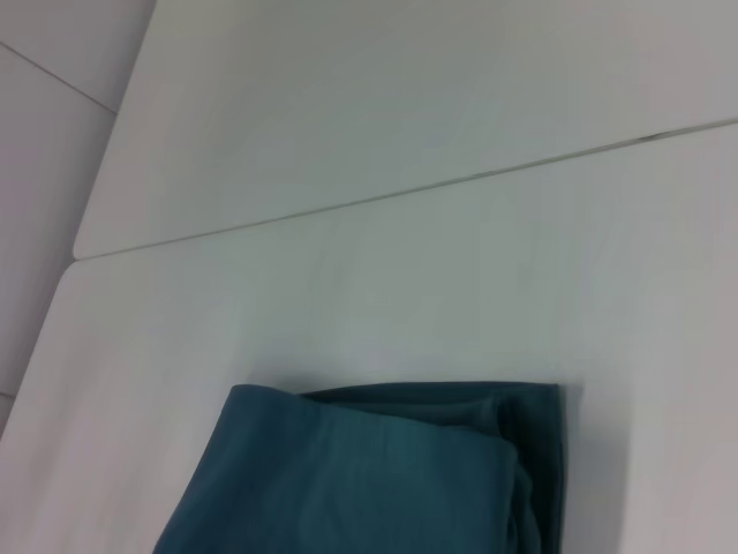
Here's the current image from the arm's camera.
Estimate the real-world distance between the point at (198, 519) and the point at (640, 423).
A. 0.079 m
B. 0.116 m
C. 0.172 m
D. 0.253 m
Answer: D. 0.253 m
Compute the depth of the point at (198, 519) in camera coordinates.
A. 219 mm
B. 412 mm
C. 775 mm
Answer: B. 412 mm
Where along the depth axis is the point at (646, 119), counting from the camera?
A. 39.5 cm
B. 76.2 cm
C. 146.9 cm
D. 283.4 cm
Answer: A. 39.5 cm
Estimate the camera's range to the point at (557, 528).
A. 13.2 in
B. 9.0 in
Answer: A. 13.2 in
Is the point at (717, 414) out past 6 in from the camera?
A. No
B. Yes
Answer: B. Yes
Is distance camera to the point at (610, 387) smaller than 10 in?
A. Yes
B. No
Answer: B. No
